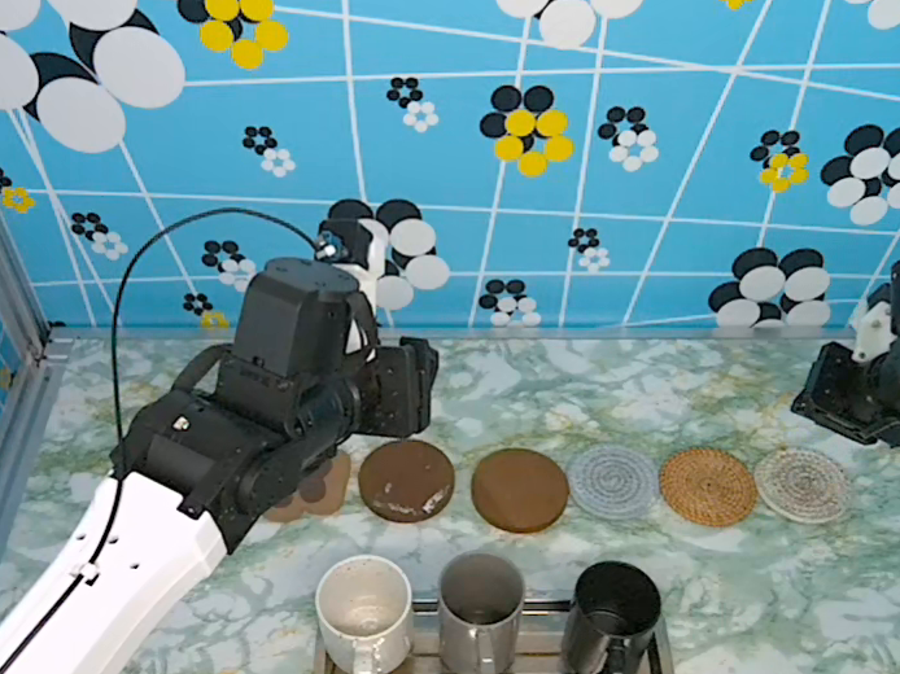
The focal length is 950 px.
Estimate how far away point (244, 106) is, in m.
1.03
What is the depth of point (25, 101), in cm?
101.6
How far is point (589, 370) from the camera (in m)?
1.19
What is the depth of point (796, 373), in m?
1.19
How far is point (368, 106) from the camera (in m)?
1.03
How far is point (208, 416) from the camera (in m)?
0.52
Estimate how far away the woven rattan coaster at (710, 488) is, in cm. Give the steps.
Edges: (662, 488), (757, 488)
Real size ≈ 10.6 cm
Size in the image = 757 - 662 = 95 px
Depth = focal length · real size / size in the image = 950 · 10.6 / 95 = 106.0 cm
